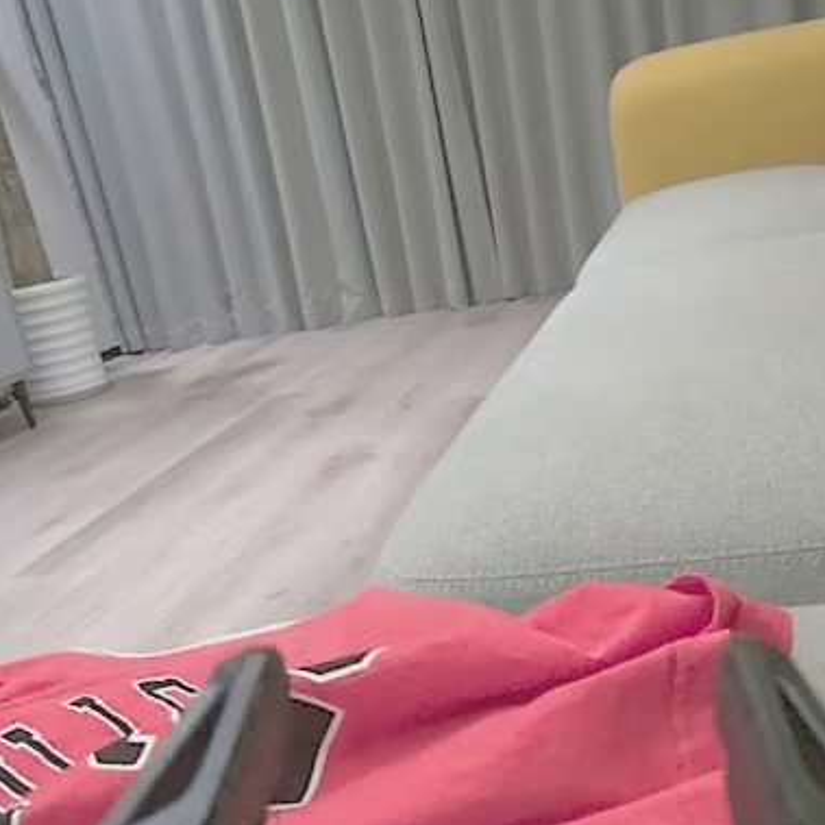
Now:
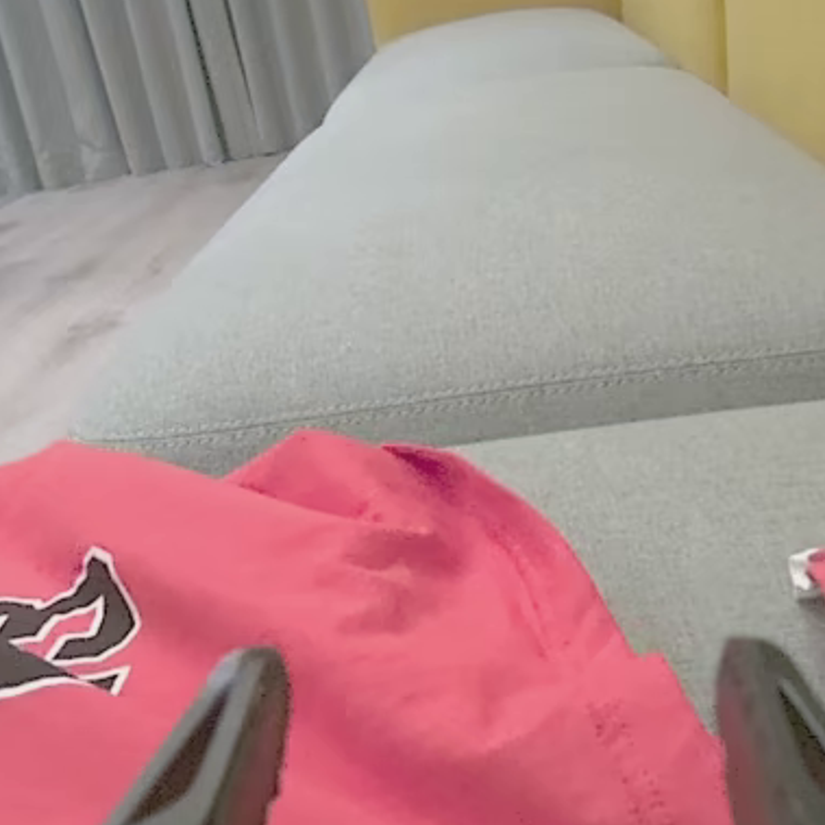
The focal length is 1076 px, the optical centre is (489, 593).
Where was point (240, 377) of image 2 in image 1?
[542, 527]
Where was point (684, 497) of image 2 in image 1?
out of view
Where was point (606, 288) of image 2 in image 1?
out of view
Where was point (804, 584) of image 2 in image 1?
out of view
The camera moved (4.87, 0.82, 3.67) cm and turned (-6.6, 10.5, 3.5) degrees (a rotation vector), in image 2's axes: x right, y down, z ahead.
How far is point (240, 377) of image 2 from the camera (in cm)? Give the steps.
In image 1: (542, 527)
Lens distortion: small
With the camera's turn undone = (542, 527) rotated by (6.6, -10.5, -3.5) degrees = (335, 403)
Shift in x = 335 − 240 = 95 px
Pixels from centre = 335 − 489 = -154 px
Depth = (focal length × move right − pixels from centre × move ahead) ÷ shift = (1076 × 4.87 − (-154) × 3.67) ÷ 95 = (5240.12 − (-565.18)) ÷ 95 = 5805.3 ÷ 95 = 61.1 cm
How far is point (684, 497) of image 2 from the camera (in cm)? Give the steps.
In image 1: out of view, so can't triangulate
Depth by eye ≈ 34.2 cm
